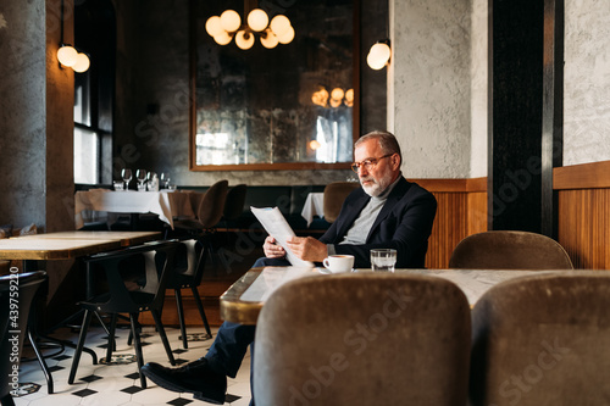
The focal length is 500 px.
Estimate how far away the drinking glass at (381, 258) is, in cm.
136.0
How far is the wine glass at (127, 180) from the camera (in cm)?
522.7
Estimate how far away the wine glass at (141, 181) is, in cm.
549.6
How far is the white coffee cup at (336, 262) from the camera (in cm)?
138.6
